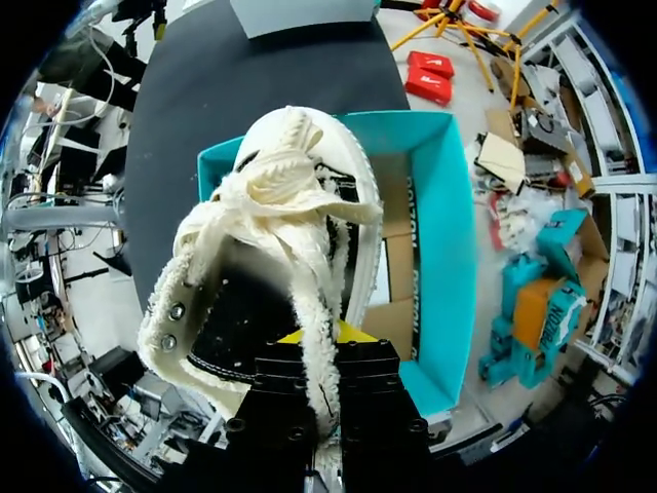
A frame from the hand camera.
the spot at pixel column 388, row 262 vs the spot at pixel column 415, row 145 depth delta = 7.4 cm
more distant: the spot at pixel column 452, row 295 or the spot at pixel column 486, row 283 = The spot at pixel column 486, row 283
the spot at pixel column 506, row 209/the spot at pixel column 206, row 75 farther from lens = The spot at pixel column 506, row 209
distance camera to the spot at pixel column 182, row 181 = 35.0 cm
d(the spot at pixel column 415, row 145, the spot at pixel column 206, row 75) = 47.6 cm
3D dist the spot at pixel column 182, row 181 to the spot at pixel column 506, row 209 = 145.0 cm
